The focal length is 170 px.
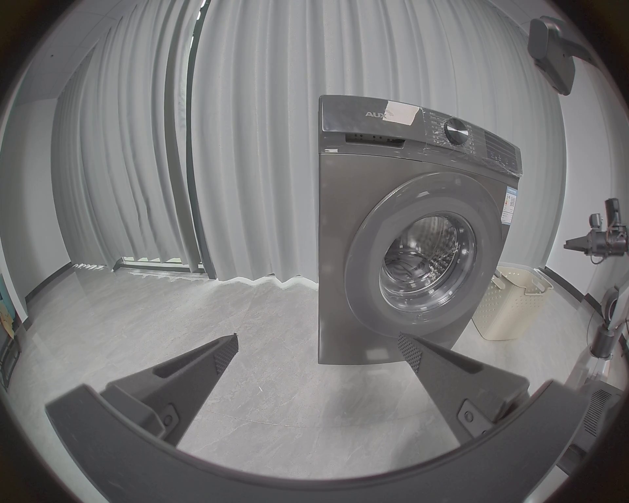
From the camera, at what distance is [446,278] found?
47.4cm

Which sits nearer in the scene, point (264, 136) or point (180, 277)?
point (264, 136)

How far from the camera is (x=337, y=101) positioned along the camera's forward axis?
0.258 metres

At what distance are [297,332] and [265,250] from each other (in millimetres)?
536

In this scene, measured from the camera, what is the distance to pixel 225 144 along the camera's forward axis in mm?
744

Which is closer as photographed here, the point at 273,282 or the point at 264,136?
the point at 264,136

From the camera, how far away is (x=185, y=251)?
102.0 centimetres

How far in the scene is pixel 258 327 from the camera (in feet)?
2.584

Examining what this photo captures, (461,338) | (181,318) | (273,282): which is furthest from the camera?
(273,282)

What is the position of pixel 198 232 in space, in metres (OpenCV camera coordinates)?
(-0.746, -0.123, 0.971)

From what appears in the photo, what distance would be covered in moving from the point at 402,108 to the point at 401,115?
19mm

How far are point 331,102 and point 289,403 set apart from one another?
0.843 m

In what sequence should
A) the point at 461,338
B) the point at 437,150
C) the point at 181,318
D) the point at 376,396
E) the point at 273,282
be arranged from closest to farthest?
1. the point at 437,150
2. the point at 376,396
3. the point at 461,338
4. the point at 181,318
5. the point at 273,282

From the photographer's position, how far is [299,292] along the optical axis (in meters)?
1.050

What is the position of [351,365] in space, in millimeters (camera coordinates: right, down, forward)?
(153, 461, 594)

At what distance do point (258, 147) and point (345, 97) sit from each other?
25.68 inches

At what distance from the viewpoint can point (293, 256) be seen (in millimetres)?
1063

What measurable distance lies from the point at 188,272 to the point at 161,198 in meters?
0.633

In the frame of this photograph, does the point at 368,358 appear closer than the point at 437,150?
No

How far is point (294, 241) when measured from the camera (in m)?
1.019

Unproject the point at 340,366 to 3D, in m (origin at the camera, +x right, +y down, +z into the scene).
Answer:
(0.109, 0.463, 0.595)

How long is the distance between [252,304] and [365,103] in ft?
3.347

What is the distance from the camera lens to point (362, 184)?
324mm
